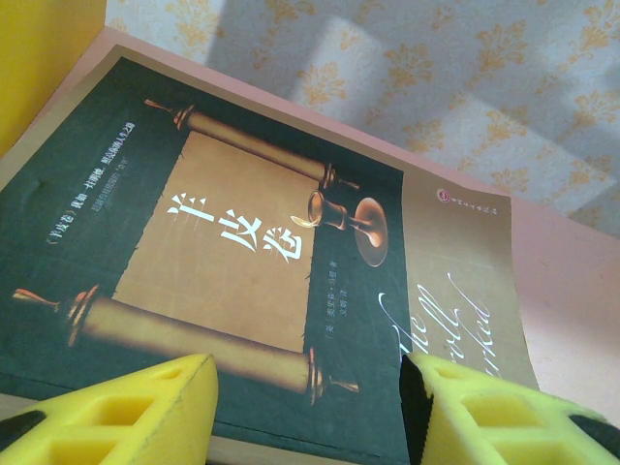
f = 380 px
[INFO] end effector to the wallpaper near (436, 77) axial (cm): 37.5
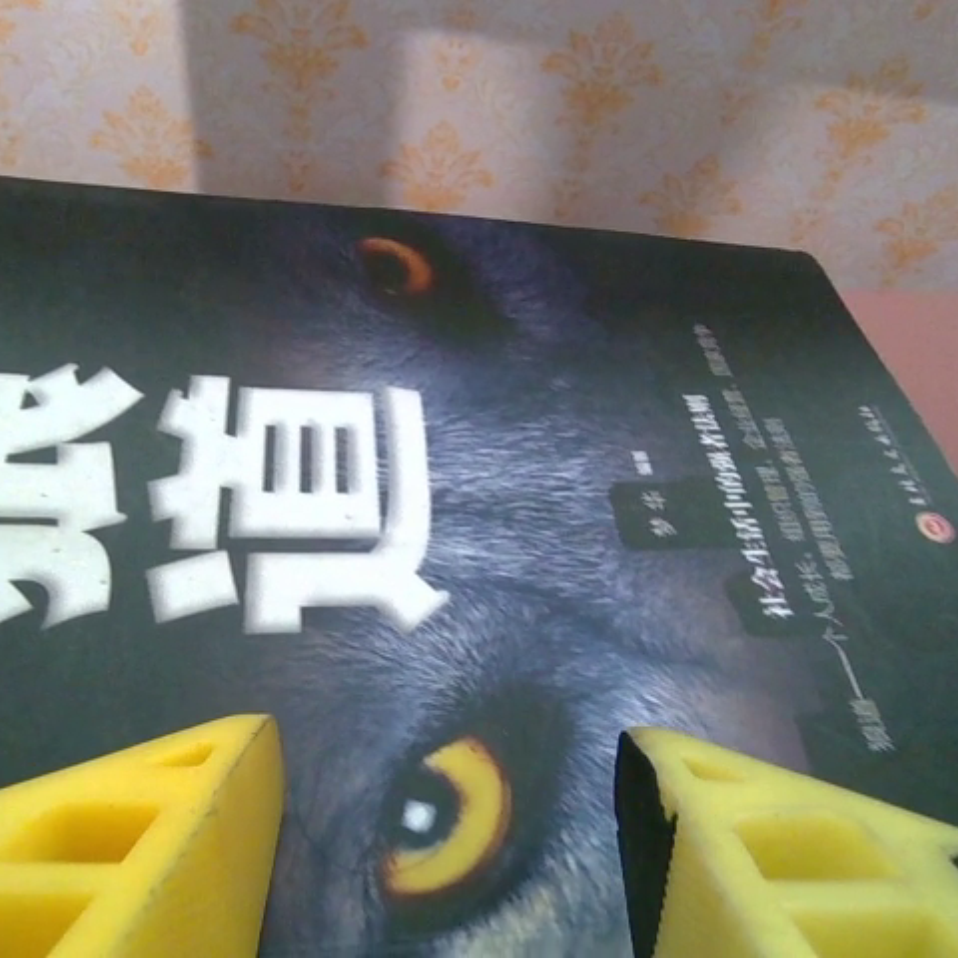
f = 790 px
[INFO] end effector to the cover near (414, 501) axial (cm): 5.1
